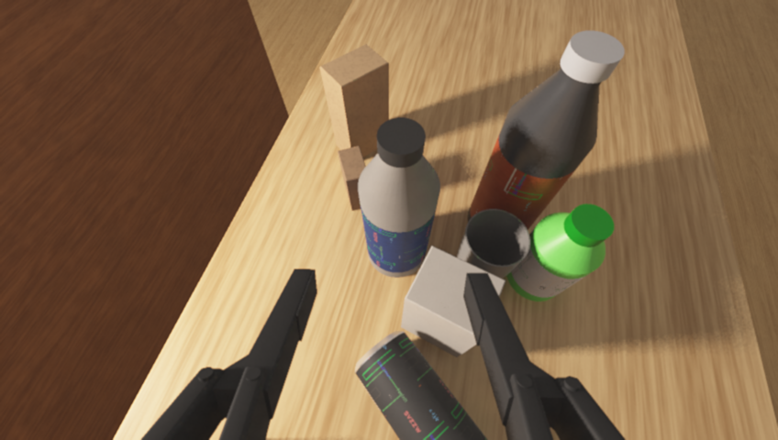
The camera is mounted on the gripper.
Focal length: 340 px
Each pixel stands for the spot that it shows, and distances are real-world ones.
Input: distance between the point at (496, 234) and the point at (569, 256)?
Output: 7 cm.
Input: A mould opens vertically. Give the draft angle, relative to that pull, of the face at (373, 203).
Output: 27 degrees.
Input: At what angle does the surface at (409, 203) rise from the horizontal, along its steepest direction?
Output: 63 degrees.
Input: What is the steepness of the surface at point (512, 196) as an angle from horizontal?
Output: 90 degrees.
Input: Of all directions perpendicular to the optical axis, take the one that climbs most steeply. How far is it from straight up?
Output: 62 degrees.
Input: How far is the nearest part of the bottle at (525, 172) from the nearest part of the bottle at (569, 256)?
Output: 1 cm.
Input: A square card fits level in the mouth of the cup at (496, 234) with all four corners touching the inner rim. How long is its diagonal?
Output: 5 cm.
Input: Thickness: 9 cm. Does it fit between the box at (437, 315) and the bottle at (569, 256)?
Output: No.
